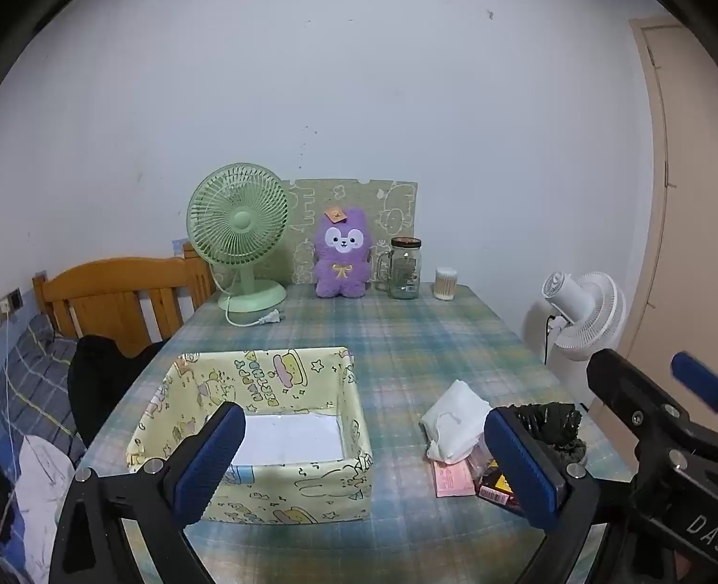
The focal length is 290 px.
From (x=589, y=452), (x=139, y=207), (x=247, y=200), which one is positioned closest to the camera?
(x=589, y=452)

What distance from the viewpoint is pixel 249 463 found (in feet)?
0.819

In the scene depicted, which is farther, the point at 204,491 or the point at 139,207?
the point at 139,207

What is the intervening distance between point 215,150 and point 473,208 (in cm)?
71.4

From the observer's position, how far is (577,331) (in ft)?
2.176

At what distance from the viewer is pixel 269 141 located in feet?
2.140

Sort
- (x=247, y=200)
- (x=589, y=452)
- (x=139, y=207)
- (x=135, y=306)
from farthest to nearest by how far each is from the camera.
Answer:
(x=135, y=306) > (x=139, y=207) > (x=247, y=200) > (x=589, y=452)

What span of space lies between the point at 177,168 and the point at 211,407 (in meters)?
0.677

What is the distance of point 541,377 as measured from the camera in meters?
0.397

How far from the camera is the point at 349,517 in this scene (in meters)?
0.194

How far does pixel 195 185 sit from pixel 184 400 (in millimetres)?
632

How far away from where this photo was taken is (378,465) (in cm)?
26.7

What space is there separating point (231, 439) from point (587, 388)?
1.578 m

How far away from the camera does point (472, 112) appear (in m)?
0.650

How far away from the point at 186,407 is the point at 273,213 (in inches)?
16.19

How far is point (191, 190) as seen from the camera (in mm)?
670

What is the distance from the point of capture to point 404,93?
2.062 ft

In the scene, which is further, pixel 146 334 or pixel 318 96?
pixel 146 334

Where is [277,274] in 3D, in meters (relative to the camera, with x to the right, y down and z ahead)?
(-0.223, -0.050, 0.780)

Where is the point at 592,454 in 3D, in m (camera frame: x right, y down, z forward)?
(0.298, 0.195, 0.236)

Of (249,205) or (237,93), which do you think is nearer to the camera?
(249,205)

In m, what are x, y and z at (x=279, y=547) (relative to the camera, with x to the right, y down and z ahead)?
(-0.069, 0.211, 0.168)

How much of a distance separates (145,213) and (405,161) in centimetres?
74.9
